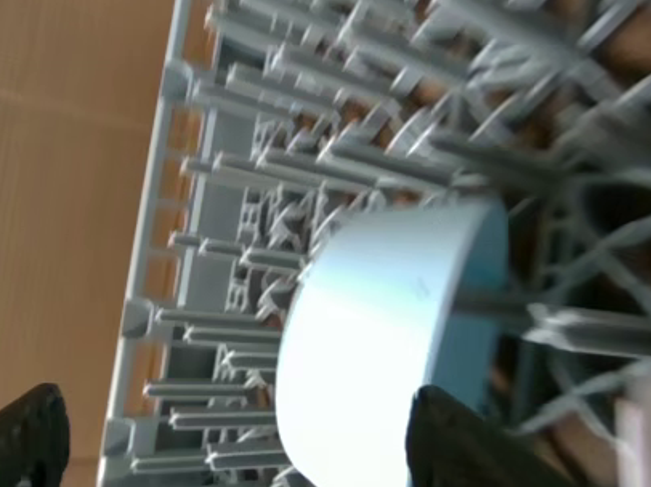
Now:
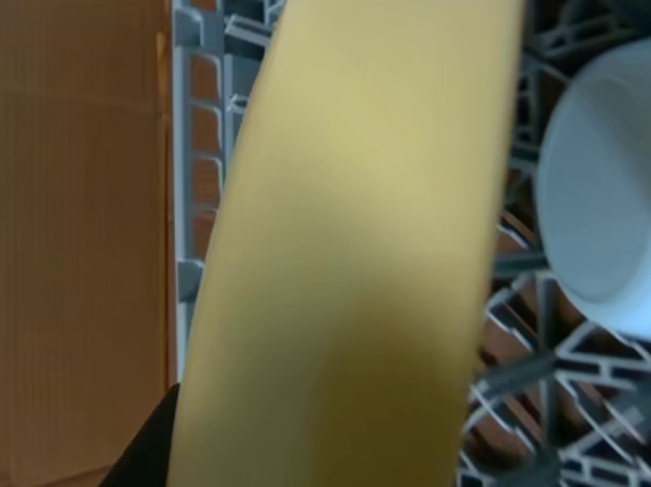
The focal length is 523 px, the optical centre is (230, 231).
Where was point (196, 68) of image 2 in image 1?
[176, 121]
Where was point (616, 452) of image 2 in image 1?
out of view
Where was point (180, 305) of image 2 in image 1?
[121, 338]
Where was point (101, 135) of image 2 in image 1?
[121, 156]
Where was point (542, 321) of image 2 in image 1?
hidden
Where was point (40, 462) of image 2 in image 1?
hidden
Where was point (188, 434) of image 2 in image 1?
moved
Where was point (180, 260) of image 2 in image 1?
[128, 297]
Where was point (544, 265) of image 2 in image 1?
hidden
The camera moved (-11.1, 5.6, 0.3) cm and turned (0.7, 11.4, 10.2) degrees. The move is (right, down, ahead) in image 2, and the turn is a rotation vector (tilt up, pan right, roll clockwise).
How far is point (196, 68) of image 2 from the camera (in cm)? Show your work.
Same point in image 1: (176, 121)
Lens distortion: small
Corrected for the turn = (176, 121) rotated by (-0.7, -11.4, -10.2) degrees = (49, 144)
Shift in x = 49 - 196 = -147 px
Pixels from centre = 49 - 230 = -181 px
Depth = (focal length * move right - pixels from centre * move ahead) / shift = (523 * (-11.1) - (-181) * 0.3) / (-147) = (-5805.3 - (-54.3)) / (-147) = -5751 / (-147) = 39.1 cm
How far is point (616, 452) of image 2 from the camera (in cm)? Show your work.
Same point in image 1: out of view, so can't triangulate
Depth ~ 24.1 cm
